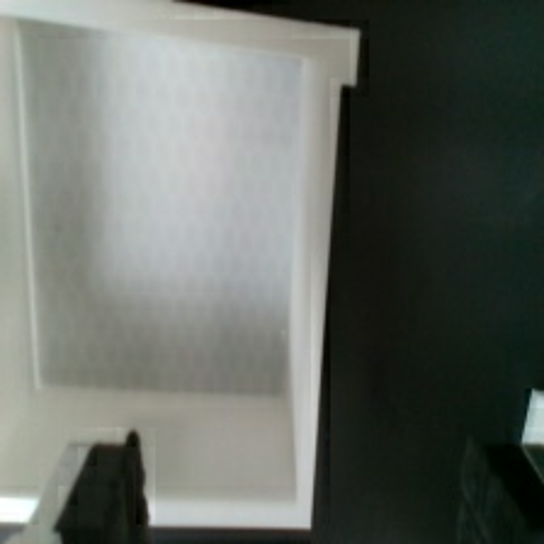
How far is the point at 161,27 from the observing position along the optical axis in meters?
0.10

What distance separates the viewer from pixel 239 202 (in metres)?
0.14

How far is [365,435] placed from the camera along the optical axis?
0.547 feet

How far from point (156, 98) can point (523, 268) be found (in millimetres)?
151

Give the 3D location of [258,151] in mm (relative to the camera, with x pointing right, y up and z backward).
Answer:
(-6, 24, -143)

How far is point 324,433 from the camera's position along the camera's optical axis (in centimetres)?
16.5

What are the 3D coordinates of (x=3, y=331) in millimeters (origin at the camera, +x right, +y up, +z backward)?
(-100, -13, -141)

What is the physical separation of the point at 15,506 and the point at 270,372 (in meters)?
0.09

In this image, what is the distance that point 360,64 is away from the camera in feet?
0.46

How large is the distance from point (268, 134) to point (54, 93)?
0.07 metres

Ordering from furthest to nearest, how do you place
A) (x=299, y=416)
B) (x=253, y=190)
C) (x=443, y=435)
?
(x=443, y=435)
(x=253, y=190)
(x=299, y=416)

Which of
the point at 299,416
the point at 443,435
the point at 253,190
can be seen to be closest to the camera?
the point at 299,416

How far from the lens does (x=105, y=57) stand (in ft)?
0.44

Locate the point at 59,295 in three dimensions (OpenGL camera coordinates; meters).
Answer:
(-0.082, -0.006, -0.145)

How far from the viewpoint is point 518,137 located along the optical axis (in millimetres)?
151

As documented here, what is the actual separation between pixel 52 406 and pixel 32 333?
1.7cm

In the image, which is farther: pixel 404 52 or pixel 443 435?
pixel 443 435

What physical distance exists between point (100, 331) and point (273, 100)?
83mm

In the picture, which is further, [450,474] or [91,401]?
[450,474]

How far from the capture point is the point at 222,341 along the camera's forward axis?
0.15 meters

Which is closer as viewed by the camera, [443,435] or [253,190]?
[253,190]

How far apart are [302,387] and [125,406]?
0.08m

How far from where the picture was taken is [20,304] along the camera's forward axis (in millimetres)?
144
